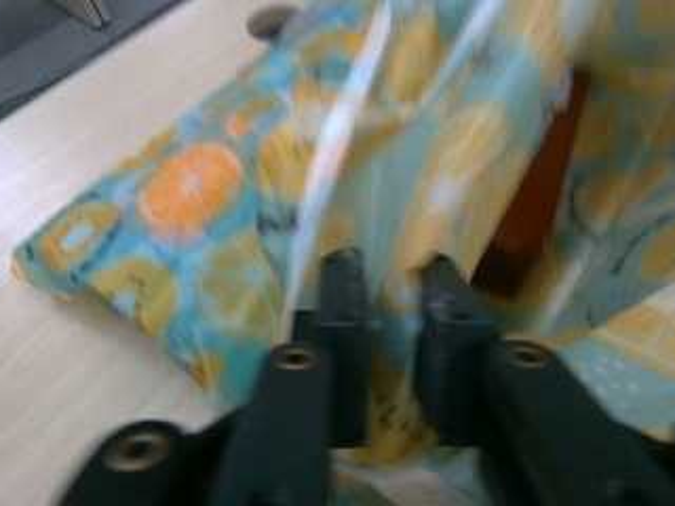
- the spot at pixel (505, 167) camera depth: 11.3 centimetres
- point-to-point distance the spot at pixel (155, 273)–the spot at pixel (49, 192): 14.2 centimetres
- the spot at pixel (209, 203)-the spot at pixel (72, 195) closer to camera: The spot at pixel (209, 203)
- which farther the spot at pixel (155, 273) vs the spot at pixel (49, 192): The spot at pixel (49, 192)
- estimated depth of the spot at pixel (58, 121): 31.8 centimetres
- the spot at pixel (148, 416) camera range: 21.4 centimetres
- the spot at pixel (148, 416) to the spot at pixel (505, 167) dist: 19.2 centimetres
